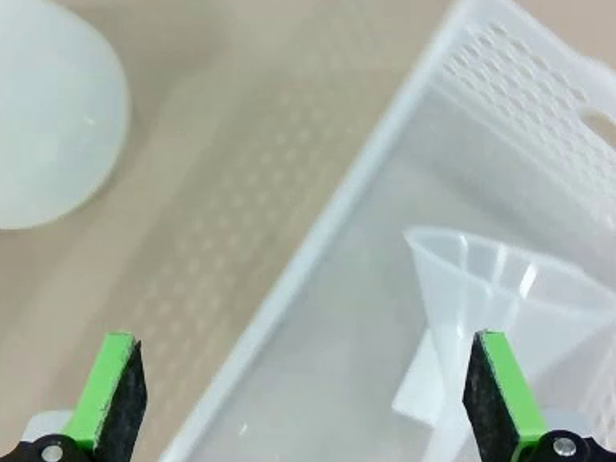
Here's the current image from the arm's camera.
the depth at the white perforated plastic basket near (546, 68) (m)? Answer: Approximately 0.233 m.
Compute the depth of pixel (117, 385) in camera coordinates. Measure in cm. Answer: Estimated at 11.5 cm.
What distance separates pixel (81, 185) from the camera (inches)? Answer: Somewhere near 9.2 in.
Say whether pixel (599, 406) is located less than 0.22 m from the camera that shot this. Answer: no
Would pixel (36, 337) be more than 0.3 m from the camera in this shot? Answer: no
